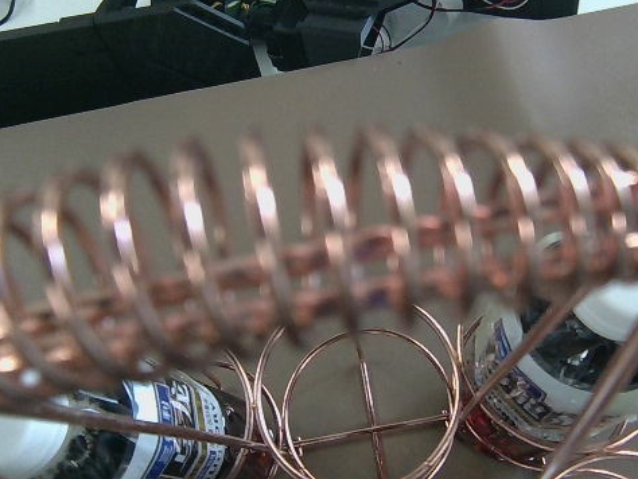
Query: depth from camera for the point at column 286, row 119
Reply in plain English.
Result: Close to 47.2 cm.
Query: How much distance separates the camera from the point at column 590, row 362? Reply in plain English.
Result: 18.2 cm.
Query: Are the camera and the point at column 618, row 38 separated by more than 36 cm? Return a boolean.
Result: True
Query: Work out how far the point at column 146, row 244 is from the camera's viewpoint. Reply in plain English.
Result: Roughly 44.0 cm from the viewpoint.
Query: The point at column 54, row 464: less than 30 cm from camera? Return a boolean.
Result: True
Query: Guess how far the point at column 506, row 408 is from the lens. Reply in plain English.
Result: Close to 23.6 cm.
Query: The point at column 82, row 478 is how far from the camera? Reply in plain English.
Result: Approximately 18.8 cm.
